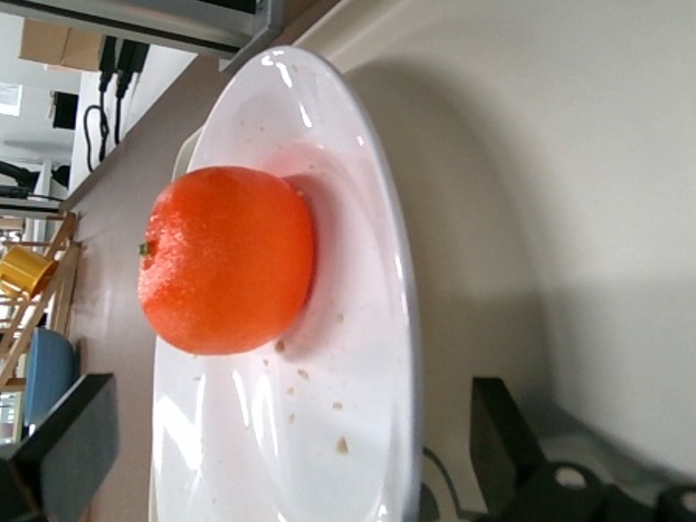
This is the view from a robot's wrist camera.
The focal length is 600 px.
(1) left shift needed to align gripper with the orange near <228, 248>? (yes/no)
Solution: Yes.
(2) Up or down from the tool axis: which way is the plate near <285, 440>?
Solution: Down.
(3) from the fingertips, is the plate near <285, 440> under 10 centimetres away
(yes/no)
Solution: Yes.
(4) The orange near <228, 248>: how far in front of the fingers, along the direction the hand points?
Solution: 43 millimetres.
